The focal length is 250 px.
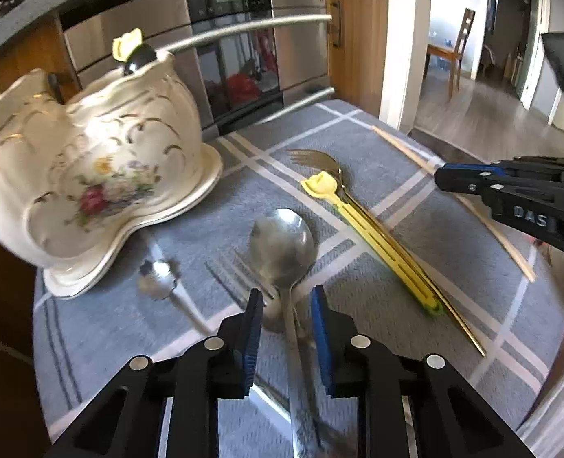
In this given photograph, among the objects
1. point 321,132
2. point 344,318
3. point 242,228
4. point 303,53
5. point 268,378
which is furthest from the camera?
point 303,53

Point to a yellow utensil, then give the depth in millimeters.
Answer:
[374,237], 156 millimeters

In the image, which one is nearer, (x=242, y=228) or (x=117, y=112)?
(x=117, y=112)

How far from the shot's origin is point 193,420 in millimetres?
45

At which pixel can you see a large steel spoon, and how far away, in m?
(282,242), 0.152 m

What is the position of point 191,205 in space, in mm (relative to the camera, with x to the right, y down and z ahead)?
(-64, -16, 168)

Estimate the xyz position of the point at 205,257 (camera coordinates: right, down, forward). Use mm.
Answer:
(-52, 19, 164)

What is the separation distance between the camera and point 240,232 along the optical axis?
0.574 ft

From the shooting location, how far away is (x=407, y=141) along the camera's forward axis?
0.231 metres

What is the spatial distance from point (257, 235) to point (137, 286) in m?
0.094

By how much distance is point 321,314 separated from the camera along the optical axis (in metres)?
0.093

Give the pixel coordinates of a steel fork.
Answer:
(239, 278)

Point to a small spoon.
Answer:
(159, 278)

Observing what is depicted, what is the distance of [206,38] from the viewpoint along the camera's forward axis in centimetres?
29.3

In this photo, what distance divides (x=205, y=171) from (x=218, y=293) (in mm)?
90

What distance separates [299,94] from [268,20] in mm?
247

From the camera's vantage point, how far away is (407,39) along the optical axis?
0.670 metres

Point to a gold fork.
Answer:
(321, 160)

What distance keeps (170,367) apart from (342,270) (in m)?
0.112

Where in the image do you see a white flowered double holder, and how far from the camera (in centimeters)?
(84, 168), 10.6 centimeters

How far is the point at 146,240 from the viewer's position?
17.7 centimetres

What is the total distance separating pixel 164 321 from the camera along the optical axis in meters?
0.136
